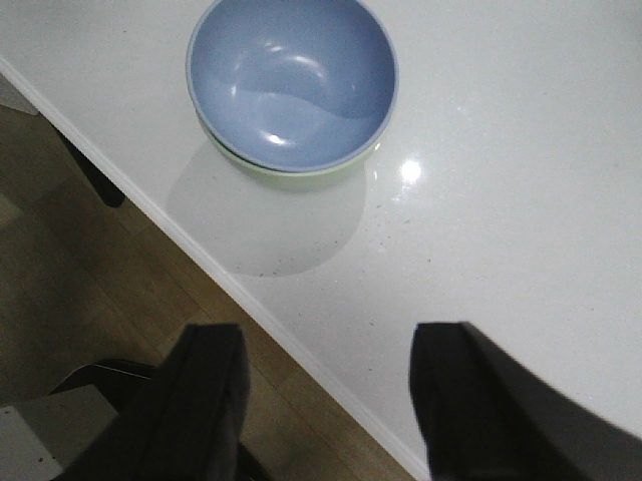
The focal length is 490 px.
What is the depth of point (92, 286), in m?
1.082
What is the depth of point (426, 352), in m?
0.098
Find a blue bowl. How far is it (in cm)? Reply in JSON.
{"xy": [293, 77], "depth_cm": 37.4}
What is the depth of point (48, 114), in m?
0.388
